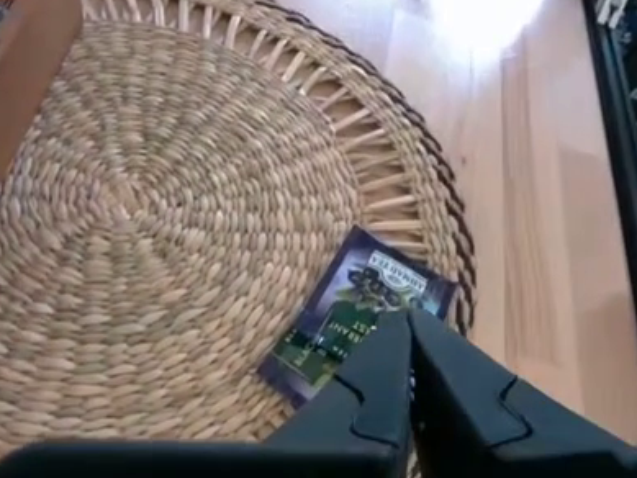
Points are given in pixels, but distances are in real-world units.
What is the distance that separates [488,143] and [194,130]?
19.8 centimetres

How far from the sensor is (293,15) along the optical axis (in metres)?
0.38

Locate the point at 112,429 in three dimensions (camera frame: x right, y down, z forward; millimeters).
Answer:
(-80, 74, 207)

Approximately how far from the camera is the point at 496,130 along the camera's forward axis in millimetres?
374

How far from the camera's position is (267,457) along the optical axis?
0.04 meters

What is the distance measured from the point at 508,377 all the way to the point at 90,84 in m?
0.29

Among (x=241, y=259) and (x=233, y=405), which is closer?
(x=233, y=405)

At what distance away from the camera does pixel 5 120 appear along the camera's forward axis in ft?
0.79

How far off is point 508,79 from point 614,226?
0.14 meters

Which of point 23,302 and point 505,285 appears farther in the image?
point 505,285

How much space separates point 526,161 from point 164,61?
0.25 metres

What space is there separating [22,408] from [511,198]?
0.29m

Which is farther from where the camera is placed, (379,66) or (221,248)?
(379,66)

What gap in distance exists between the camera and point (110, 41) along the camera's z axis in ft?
1.03

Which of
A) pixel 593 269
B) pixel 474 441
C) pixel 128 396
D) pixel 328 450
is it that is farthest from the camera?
pixel 593 269

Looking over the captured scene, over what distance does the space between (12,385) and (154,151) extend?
0.434 feet

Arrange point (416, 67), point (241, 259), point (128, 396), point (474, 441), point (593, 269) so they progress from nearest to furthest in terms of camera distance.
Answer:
point (474, 441)
point (128, 396)
point (241, 259)
point (593, 269)
point (416, 67)

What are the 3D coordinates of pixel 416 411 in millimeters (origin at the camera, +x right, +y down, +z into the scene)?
(16, 29, 88)

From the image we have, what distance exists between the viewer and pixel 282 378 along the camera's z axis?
233 mm

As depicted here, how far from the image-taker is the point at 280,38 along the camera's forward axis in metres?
0.36

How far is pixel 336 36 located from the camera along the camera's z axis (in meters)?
0.38

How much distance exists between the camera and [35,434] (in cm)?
19.9

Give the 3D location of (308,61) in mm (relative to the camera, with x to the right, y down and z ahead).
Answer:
(-6, -119, 355)
